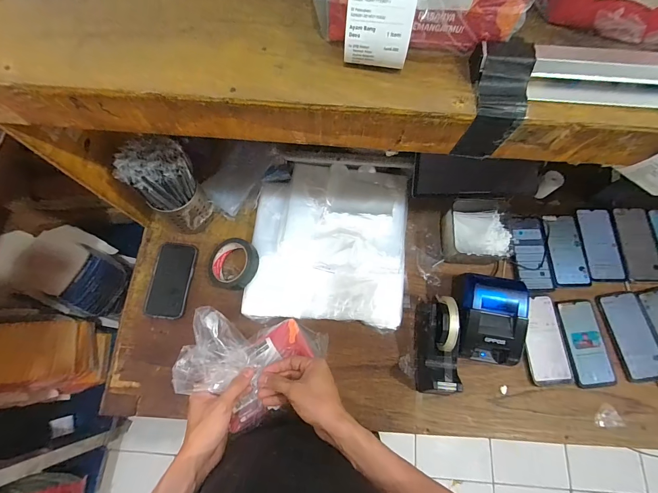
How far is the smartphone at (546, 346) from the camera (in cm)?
62.4
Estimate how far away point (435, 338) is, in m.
0.545
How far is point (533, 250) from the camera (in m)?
0.671
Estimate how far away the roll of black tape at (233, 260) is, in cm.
63.4
